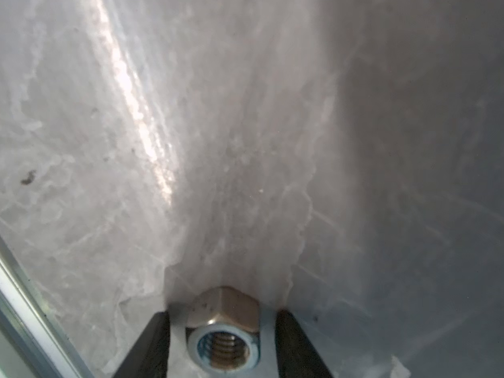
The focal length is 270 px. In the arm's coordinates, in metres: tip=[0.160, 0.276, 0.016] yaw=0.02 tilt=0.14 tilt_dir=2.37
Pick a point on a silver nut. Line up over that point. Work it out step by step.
Silver nut: at (224, 340)
Where the gripper would land: (218, 326)
Error right in the image ≈ 0.002 m
Error up in the image ≈ 0.000 m
Image right, in the arm's axes = (cos(yaw), sin(yaw)) = (cos(0.02), sin(0.02)) = (1.000, 0.020)
Image up, in the arm's axes = (-sin(yaw), cos(yaw)) = (-0.020, 1.000)
Move = error right · image right + error up · image up = 0.002 · (1.000, 0.020) + 0.000 · (-0.020, 1.000) = (0.002, 0.000) m
Target = tip + move = (0.160, 0.276) + (0.002, 0.000) = (0.162, 0.276) m
Length of the move = √(0.002² + 0.000²) = 0.002 m
Lined up before moving (within 0.02 m)? 0.002 < 0.02, so yes
